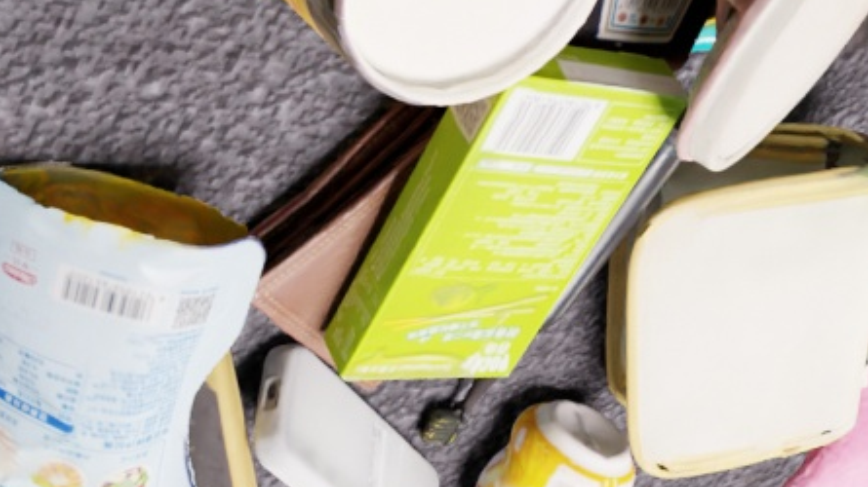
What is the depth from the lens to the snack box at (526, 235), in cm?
68.7
